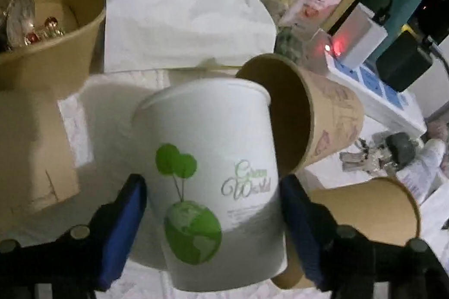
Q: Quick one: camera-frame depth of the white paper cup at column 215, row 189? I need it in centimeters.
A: 9.3
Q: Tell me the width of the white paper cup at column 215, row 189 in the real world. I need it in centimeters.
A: 5.5
